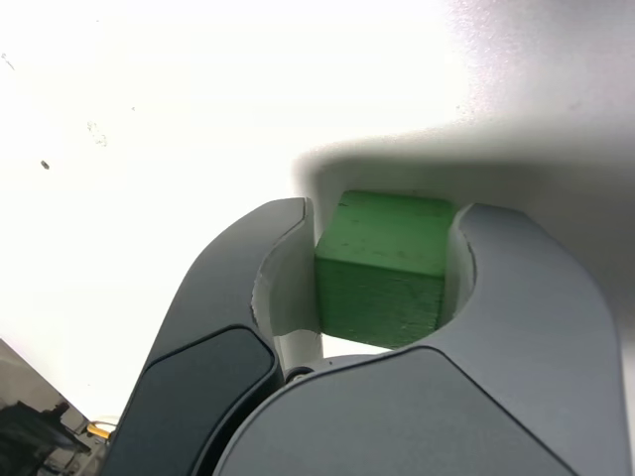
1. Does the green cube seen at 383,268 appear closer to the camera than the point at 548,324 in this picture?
Nope
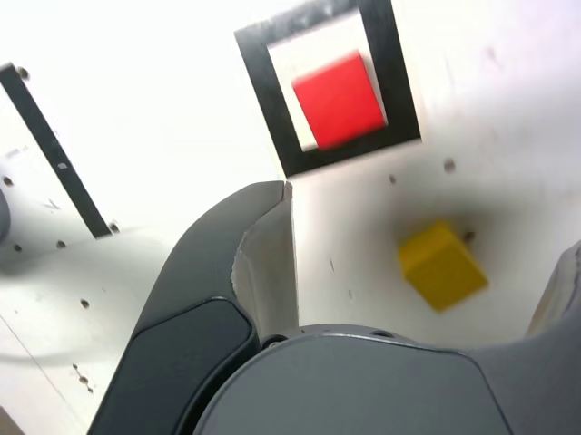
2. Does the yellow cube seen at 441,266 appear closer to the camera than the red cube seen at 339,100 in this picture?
Nope
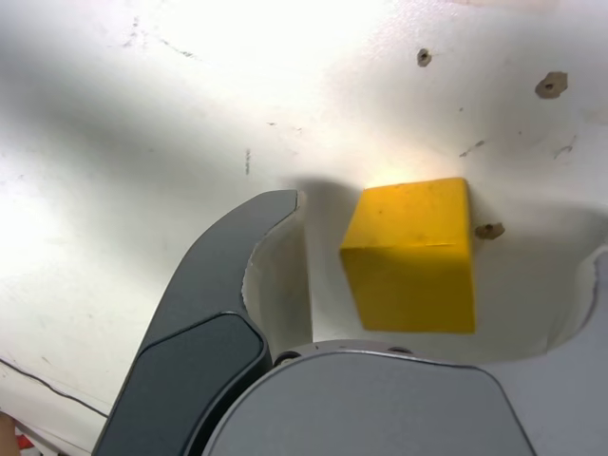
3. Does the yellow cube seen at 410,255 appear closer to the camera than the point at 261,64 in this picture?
Yep
